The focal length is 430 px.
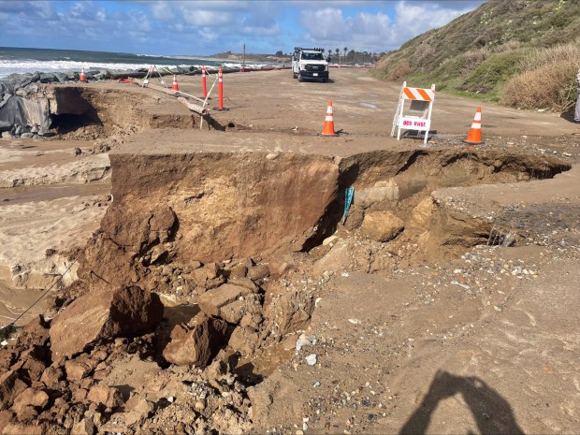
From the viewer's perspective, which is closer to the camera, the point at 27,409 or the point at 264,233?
the point at 27,409

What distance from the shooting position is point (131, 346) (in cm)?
471

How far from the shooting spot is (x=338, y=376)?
339cm

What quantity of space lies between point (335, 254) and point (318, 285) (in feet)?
2.95

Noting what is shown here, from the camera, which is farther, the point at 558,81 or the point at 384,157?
the point at 558,81

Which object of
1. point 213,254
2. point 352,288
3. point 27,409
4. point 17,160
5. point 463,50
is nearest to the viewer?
point 27,409

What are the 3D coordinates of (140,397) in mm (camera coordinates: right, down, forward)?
(-1250, 1505, 3568)

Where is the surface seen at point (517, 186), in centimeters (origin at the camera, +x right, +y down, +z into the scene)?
(335, -45, 626)

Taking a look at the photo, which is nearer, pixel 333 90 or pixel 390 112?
pixel 390 112

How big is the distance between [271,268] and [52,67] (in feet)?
129

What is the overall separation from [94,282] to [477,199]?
558 cm

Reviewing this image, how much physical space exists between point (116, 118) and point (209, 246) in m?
10.5

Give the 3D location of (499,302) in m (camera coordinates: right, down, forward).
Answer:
(1.97, 0.80, 4.01)

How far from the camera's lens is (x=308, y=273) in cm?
571

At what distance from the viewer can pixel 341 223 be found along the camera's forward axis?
7031mm

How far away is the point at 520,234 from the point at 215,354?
12.5ft

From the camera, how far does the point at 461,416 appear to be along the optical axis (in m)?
2.86

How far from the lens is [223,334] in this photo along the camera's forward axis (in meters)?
5.01

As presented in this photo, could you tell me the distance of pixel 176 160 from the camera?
6320 mm

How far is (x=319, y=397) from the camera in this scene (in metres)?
3.21

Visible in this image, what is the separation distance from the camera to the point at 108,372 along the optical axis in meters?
4.27

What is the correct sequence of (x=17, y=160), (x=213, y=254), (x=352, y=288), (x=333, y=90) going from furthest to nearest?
1. (x=333, y=90)
2. (x=17, y=160)
3. (x=213, y=254)
4. (x=352, y=288)

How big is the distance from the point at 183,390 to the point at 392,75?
101ft
